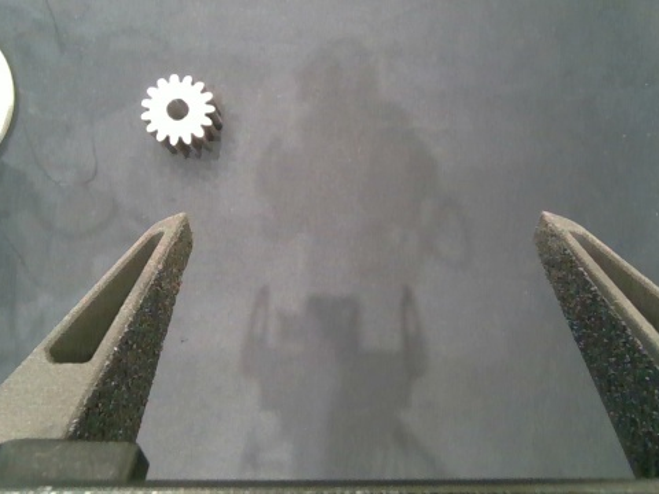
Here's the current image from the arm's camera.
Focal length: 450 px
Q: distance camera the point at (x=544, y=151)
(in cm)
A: The depth is 34.4 centimetres.
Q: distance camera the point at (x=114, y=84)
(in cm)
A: The depth is 33.4 centimetres.
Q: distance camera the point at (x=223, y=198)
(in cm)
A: The depth is 32.9 centimetres.
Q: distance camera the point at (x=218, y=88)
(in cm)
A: The depth is 33.7 centimetres.
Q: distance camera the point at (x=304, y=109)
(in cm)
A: The depth is 33.8 centimetres.
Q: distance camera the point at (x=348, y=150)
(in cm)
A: The depth is 33.7 centimetres.
